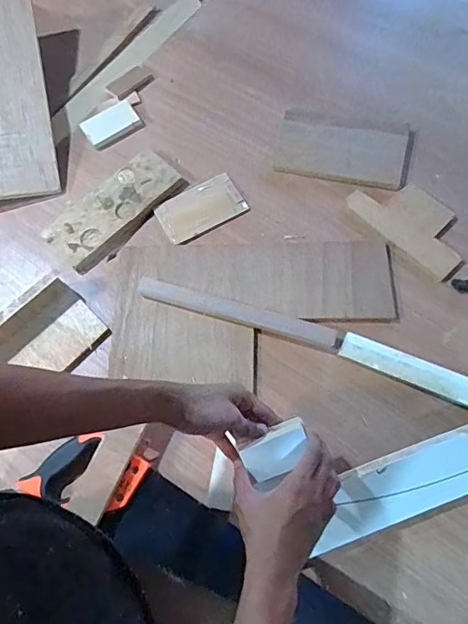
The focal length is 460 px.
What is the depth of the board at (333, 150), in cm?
79.4
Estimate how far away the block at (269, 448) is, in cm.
53.4
